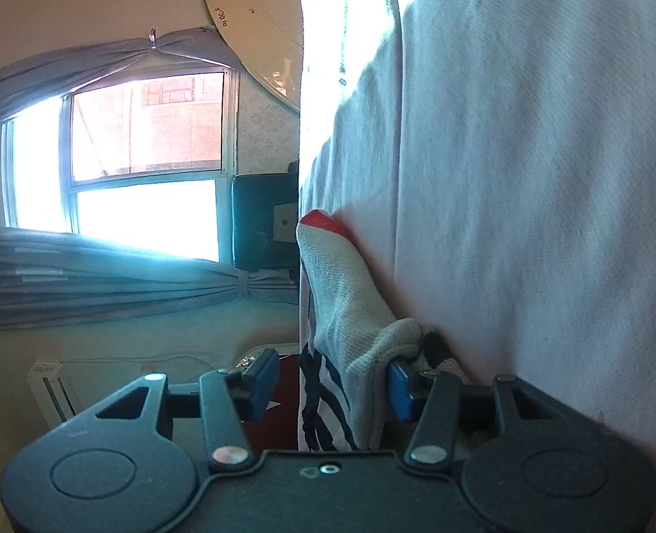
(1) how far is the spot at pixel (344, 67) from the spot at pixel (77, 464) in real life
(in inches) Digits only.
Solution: 10.6
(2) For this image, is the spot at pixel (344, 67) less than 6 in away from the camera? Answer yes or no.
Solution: no
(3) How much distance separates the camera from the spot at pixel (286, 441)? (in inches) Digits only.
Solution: 75.6
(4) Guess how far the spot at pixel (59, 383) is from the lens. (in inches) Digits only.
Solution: 58.4
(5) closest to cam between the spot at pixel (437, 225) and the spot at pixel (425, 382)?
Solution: spot at pixel (425, 382)
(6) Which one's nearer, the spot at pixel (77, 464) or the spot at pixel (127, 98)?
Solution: spot at pixel (77, 464)
